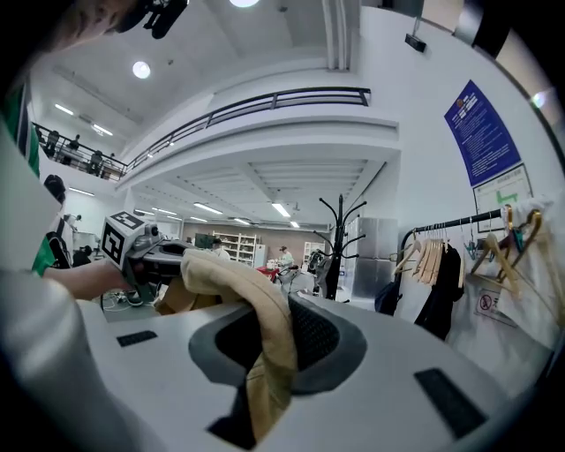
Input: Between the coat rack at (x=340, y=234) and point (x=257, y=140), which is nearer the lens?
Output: The coat rack at (x=340, y=234).
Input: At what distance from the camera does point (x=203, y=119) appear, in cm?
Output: 201.2 cm.
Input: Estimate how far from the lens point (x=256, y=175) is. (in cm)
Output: 230.6 cm.
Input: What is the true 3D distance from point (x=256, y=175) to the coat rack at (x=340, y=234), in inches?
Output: 77.9 in.
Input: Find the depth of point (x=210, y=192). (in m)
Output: 3.471 m.
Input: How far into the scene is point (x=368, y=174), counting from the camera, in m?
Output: 1.623 m.
